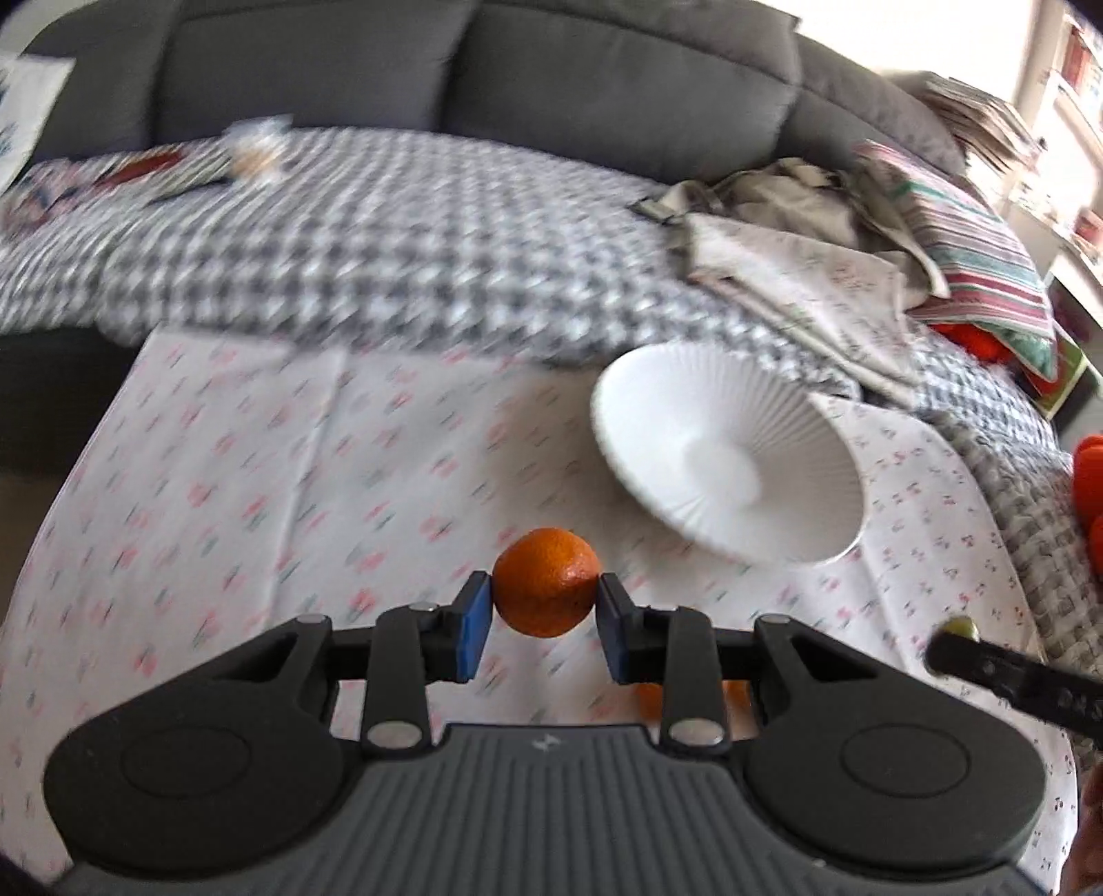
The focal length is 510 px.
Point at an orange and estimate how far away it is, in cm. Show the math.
Position in the image: (546, 582)
Opposite edges: (532, 636), (556, 527)
Apparent span = sqrt((556 - 532)^2 + (636 - 527)^2) = 112 px
Physical span ≈ 3.2 cm
Depth = focal length * physical span / apparent span = 510 * 3.2 / 112 = 14.6 cm
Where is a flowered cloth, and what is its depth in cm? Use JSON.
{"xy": [275, 446], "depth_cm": 30.6}
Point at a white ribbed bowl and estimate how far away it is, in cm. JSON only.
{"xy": [729, 454], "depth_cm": 38.4}
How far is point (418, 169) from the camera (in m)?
0.556
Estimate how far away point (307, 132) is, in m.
0.629
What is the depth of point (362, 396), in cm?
35.3
